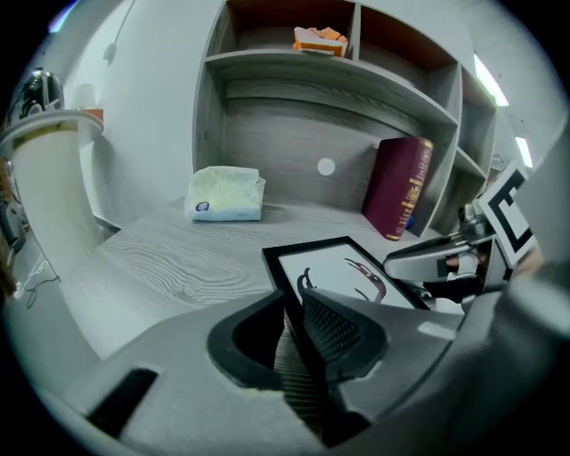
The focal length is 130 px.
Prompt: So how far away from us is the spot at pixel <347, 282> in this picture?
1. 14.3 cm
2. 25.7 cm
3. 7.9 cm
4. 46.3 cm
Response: 1

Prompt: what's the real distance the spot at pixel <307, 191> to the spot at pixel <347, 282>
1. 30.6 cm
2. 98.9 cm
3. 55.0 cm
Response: 1

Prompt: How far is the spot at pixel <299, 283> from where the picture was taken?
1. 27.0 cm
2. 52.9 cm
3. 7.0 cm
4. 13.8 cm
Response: 4

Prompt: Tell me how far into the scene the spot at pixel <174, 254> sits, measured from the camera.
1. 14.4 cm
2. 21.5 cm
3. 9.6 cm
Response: 1

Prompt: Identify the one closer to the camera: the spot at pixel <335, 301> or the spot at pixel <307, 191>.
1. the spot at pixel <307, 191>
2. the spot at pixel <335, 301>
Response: 2

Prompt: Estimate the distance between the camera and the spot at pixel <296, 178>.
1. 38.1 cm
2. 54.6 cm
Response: 1

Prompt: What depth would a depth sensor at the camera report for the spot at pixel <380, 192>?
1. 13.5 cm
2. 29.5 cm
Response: 2

